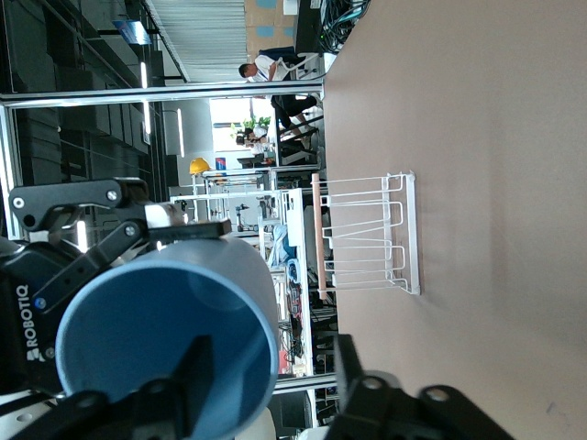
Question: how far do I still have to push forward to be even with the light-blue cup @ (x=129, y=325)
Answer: 1.9 centimetres

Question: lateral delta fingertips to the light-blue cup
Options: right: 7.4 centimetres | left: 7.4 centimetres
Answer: left: 7.4 centimetres

